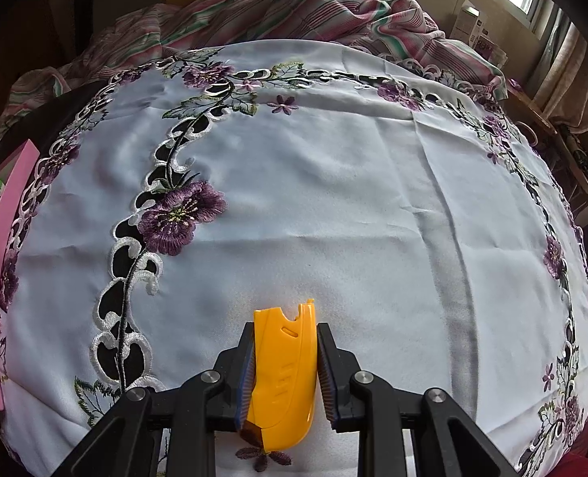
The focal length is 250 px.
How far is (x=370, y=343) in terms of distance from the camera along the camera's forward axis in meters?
0.123

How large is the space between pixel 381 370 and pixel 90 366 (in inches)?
6.77

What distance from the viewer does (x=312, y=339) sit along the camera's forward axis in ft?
0.336

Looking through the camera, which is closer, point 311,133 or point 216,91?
point 311,133

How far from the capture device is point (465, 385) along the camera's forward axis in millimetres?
109

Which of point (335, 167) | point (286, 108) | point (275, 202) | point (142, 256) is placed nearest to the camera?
point (142, 256)

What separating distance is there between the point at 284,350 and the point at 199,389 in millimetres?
43

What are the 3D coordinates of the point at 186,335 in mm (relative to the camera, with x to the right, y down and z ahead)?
(-57, 51, 116)

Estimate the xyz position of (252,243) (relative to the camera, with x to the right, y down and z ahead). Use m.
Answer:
(-0.025, 0.003, 0.146)

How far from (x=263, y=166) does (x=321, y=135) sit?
0.063 meters

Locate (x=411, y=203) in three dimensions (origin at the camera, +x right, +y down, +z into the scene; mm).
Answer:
(90, -29, 173)

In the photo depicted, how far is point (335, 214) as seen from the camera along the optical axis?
0.530 ft

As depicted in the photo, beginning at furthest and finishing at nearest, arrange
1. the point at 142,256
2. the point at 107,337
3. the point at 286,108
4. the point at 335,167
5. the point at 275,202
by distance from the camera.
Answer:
the point at 286,108
the point at 335,167
the point at 275,202
the point at 142,256
the point at 107,337

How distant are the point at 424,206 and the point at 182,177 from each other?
18.4cm

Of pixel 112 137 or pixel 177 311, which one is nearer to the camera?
pixel 177 311

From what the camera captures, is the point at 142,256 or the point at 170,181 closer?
the point at 142,256

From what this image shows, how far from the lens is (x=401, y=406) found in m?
0.063

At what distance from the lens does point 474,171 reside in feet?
0.680

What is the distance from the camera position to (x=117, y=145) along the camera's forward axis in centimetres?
17.9

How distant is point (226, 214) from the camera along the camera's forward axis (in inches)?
6.05

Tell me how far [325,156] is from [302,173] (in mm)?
27

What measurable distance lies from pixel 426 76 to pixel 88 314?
51.5 centimetres

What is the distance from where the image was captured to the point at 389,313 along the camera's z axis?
0.435 ft
